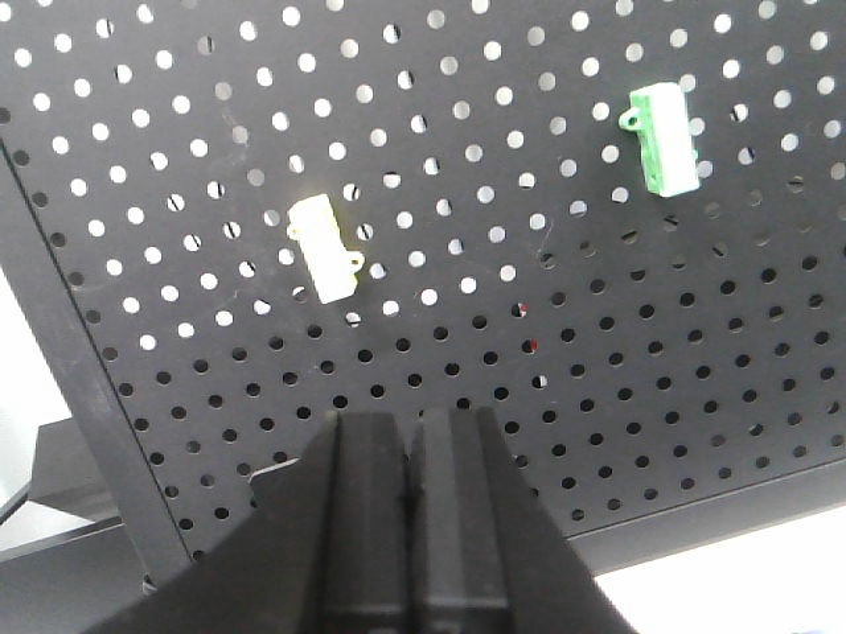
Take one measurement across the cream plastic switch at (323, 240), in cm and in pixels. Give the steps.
Physical size ≈ 3.8 cm
Opposite edges: (303, 199), (350, 295)
Size in pixels = √((350 - 303)² + (295 - 199)²) = 107 px
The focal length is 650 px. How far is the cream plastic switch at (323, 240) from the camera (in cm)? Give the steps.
Depth = focal length × physical size / size in pixels = 650 × 3.8 / 107 = 23.1 cm
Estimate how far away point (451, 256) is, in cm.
24.7
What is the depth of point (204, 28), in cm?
22.6
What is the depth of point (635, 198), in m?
0.24
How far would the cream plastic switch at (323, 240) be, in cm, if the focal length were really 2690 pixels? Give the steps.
Depth = focal length × physical size / size in pixels = 2690 × 3.8 / 107 = 95.5 cm
